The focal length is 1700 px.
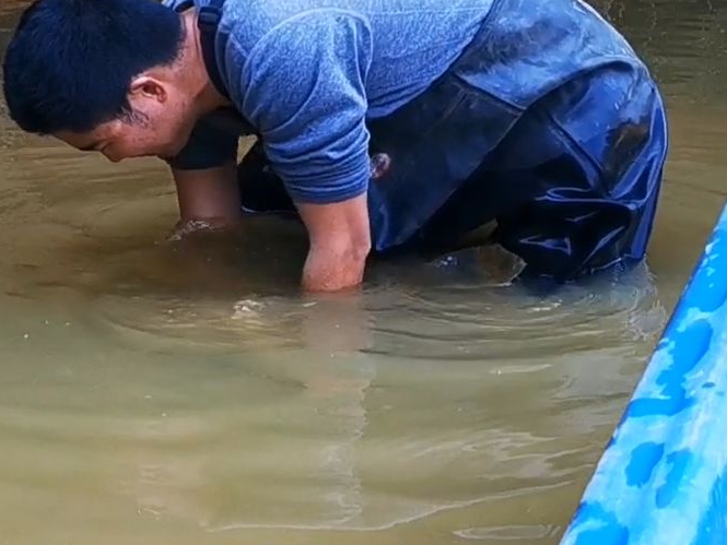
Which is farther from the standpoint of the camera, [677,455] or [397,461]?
[397,461]

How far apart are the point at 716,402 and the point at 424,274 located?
175cm

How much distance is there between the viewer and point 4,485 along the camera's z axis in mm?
2350

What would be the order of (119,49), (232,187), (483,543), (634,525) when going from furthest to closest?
(232,187) → (119,49) → (483,543) → (634,525)

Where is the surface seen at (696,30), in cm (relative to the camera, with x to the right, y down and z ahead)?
(109, -80, 566)

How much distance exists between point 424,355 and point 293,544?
0.70 metres

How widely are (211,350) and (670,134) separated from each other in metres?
1.88

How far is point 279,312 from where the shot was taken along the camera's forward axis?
3042 millimetres

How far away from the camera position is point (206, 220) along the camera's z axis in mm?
3463

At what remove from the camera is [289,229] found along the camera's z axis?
356cm

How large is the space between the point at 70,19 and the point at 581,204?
3.34ft

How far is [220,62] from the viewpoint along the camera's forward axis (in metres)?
2.79

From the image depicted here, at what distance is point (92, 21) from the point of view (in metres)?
2.67

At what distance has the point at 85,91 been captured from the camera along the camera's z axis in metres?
2.66

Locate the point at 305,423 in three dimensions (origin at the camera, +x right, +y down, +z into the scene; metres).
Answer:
(-0.09, 0.23, 2.56)

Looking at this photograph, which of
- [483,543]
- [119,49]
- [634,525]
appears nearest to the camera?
[634,525]

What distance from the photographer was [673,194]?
385cm

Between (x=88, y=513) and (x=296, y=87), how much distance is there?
2.68ft

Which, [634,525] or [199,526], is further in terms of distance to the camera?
[199,526]

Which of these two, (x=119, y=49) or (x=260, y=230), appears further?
(x=260, y=230)

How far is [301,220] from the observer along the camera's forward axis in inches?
133

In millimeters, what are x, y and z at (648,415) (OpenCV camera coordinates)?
(251, 126, 1525)

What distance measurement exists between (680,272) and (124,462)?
4.37 feet
